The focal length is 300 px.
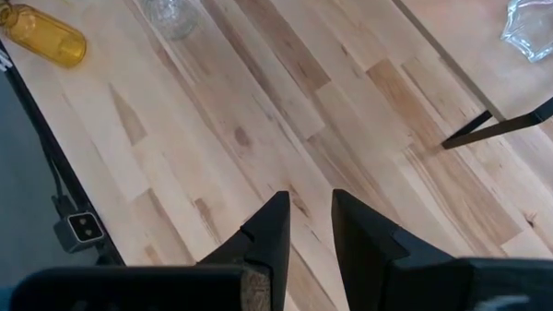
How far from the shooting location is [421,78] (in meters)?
0.409

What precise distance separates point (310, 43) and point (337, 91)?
0.083 metres

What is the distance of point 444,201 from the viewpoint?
0.390 m

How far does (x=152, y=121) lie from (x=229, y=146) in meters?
0.129

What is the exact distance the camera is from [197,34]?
0.465 meters

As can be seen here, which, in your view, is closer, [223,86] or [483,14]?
[483,14]

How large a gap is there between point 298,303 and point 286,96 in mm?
288

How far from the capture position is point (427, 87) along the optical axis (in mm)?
407

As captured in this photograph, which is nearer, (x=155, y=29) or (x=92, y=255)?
(x=92, y=255)

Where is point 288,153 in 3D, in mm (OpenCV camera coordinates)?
(18, -3, 427)

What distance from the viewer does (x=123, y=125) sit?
0.469 m

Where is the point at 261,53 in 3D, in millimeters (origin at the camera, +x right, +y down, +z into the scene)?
(-22, -152, 447)

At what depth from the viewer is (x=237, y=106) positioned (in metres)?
0.445

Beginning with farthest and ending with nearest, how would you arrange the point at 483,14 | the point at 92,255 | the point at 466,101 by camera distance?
1. the point at 92,255
2. the point at 466,101
3. the point at 483,14

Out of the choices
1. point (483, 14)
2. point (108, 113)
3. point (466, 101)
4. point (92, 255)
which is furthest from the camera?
point (108, 113)

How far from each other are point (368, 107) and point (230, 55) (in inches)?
8.58

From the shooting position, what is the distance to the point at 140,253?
44.6 centimetres

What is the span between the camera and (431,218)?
39.1 centimetres

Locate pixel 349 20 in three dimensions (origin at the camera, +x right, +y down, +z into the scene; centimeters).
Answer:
(10.7, -19.7, 43.1)

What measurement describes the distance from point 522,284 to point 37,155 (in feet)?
1.996

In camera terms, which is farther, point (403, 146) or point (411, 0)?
point (403, 146)

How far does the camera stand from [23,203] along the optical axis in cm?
46.9

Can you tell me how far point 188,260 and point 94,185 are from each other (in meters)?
0.191
